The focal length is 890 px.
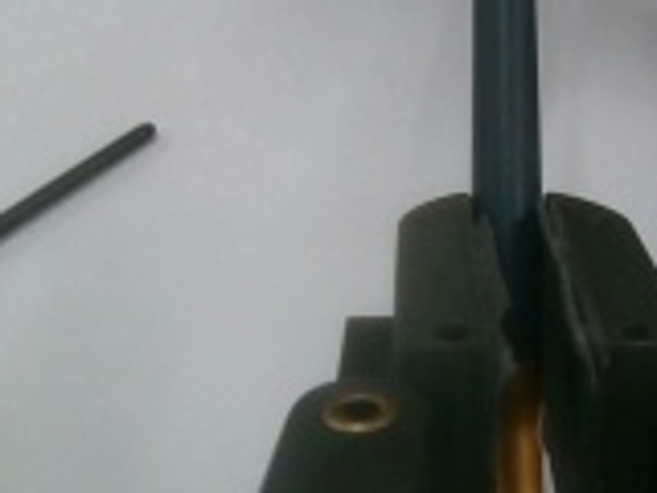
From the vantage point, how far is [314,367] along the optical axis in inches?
9.73

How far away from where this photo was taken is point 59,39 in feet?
1.079

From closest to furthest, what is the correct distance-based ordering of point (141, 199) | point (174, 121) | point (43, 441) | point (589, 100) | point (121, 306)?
point (43, 441) < point (121, 306) < point (141, 199) < point (174, 121) < point (589, 100)

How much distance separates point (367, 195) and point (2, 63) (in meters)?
0.136

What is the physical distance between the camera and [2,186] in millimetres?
281

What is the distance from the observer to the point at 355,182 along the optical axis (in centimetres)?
29.4

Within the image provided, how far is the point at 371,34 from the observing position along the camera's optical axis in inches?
13.65

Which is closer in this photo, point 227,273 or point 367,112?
point 227,273

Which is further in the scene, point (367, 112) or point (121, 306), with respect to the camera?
point (367, 112)

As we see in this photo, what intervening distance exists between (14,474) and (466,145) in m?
0.175

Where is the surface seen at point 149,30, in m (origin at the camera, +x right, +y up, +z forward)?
(-0.065, 0.080, 0.336)

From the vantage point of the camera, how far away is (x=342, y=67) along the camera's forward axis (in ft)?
1.088

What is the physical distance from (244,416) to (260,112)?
118mm

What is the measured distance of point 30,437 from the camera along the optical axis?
0.229m

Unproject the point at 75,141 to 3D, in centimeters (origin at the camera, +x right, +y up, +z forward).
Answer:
(-8.0, 3.4, 29.6)

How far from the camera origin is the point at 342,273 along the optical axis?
0.270 metres

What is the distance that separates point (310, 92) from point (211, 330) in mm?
107

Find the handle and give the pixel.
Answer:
(503,108)
